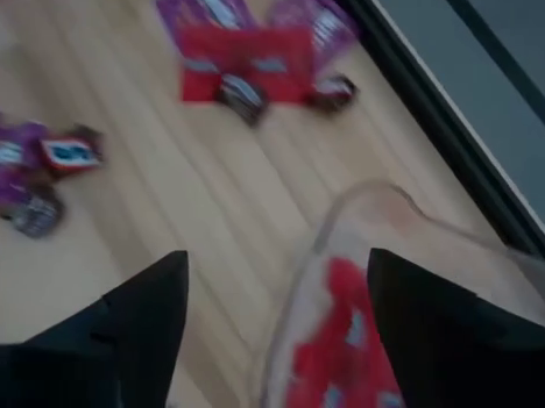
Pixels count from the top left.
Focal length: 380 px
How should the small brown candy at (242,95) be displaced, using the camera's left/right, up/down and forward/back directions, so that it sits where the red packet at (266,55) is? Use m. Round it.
0.02 metres to the right, 0.04 metres up, 0.02 metres forward

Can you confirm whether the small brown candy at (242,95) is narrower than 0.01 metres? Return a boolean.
false

